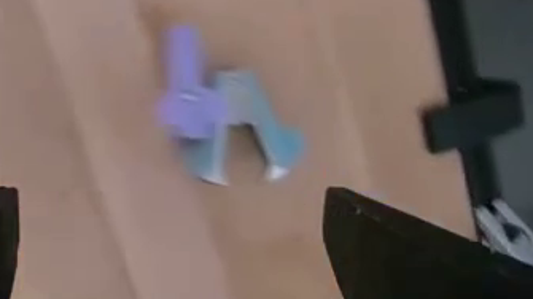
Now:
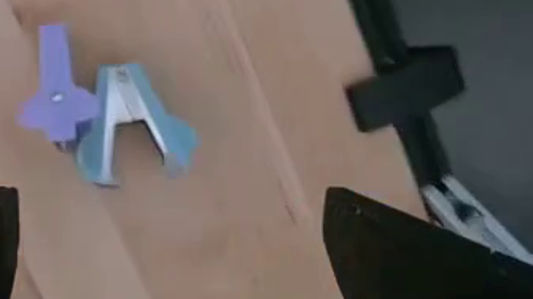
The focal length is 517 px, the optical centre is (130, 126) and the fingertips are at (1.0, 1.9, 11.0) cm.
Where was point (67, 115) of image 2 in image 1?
[201, 116]
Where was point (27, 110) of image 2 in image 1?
[164, 107]
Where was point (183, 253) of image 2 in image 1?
[265, 252]
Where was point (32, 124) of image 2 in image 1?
[170, 121]
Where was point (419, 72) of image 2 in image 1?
[488, 104]
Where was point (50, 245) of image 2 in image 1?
[147, 234]
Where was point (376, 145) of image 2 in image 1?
[440, 167]
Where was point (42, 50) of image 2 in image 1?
[172, 52]
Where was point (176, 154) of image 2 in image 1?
[278, 159]
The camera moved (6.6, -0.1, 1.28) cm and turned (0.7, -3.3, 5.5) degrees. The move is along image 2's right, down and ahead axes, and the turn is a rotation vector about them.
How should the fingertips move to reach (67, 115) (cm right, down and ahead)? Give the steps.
In image 1: (201, 116)
Lens distortion: small
With the camera's turn undone = (201, 116) rotated by (-0.7, 3.3, -5.5) degrees = (231, 114)
Disparity in x = 231 − 67 = 164 px
Pixels from centre = 231 − 130 = 101 px
Depth = (focal length × move right − pixels from centre × move ahead) / disparity = (517 × 6.6 − 101 × 1.28) / 164 = (3412.2 − 129.28) / 164 = 3282.92 / 164 = 20.0 cm
Right of the camera = (x − centre x) × depth / focal length = (67 − 130) × 20.0 / 517 = -2.4 cm
Down from the camera = (y − centre y) × depth / focal length = (115 − 126) × 20.0 / 517 = -0.4 cm
From the fingertips = (right, down, depth) − fingertips = (-2.4, -0.4, 20.0) − (1.0, 1.9, 11.0) = (-3.4, -2.3, 9.0) cm
Between the fingers? no
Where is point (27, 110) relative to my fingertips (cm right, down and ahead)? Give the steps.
In image 1: (164, 107)
Lens distortion: small
With the camera's turn undone = (164, 107) rotated by (-0.7, 3.3, -5.5) degrees = (192, 109)
Disparity in x = 192 − 27 = 165 px
Pixels from centre = 192 − 130 = 62 px
Depth = (focal length × move right − pixels from centre × move ahead) / disparity = (517 × 6.6 − 62 × 1.28) / 165 = (3412.2 − 79.36) / 165 = 3332.84 / 165 = 20.2 cm
Right of the camera = (x − centre x) × depth / focal length = (27 − 130) × 20.2 / 517 = -4.0 cm
Down from the camera = (y − centre y) × depth / focal length = (110 − 126) × 20.2 / 517 = -0.6 cm
From the fingertips = (right, down, depth) − fingertips = (-4.0, -0.6, 20.2) − (1.0, 1.9, 11.0) = (-5.0, -2.5, 9.2) cm
Between the fingers? no
